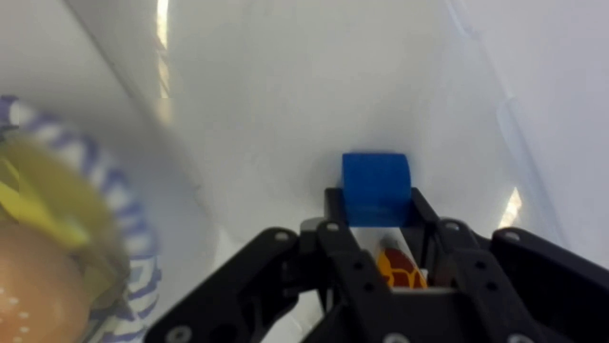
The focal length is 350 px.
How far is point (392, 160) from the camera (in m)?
0.16
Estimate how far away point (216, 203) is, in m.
0.18
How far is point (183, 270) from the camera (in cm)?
19.3
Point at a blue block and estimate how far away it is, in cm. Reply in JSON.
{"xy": [375, 172], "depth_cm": 15.8}
